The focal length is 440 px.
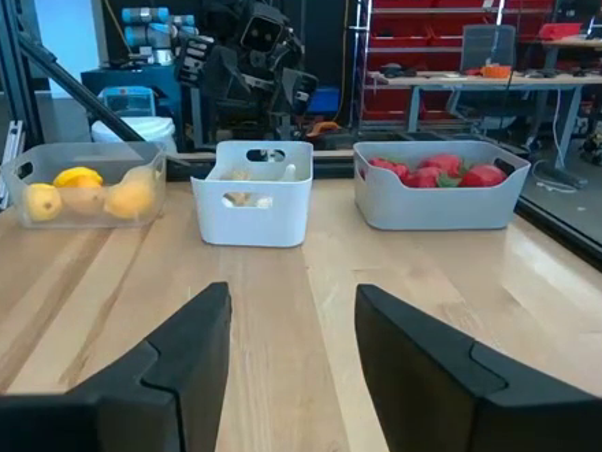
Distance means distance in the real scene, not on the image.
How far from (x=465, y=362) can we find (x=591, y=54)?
4.432m

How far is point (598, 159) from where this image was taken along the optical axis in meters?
3.812

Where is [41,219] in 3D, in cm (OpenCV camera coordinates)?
(-33.5, -0.8, 54.0)

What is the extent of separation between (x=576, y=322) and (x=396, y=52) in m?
3.860

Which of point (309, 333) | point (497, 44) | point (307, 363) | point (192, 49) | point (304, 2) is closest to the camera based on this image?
point (307, 363)

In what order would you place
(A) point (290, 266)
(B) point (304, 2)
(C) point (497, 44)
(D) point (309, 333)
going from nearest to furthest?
(D) point (309, 333) → (A) point (290, 266) → (C) point (497, 44) → (B) point (304, 2)

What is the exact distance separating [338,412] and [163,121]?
2.267 m

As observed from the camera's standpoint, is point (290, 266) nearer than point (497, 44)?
Yes

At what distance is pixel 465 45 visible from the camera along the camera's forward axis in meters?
3.546

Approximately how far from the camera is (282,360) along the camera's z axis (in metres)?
0.340

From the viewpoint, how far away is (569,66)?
3768mm

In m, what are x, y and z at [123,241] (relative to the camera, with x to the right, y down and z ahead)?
(-0.215, 0.019, 0.518)

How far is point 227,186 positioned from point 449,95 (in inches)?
140.86

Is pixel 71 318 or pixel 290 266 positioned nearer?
pixel 71 318

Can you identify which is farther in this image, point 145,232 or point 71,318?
point 145,232

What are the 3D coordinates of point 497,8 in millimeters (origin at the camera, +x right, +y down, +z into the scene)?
(1620, -1807, 3877)

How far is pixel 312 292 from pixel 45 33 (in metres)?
4.178

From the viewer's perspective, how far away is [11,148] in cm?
63.8

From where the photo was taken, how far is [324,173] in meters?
0.764

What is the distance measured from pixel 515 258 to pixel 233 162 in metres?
0.385

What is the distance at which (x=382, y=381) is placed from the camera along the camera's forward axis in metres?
0.091

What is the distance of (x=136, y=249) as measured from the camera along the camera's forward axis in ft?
1.640

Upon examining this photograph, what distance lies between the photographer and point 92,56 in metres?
3.636
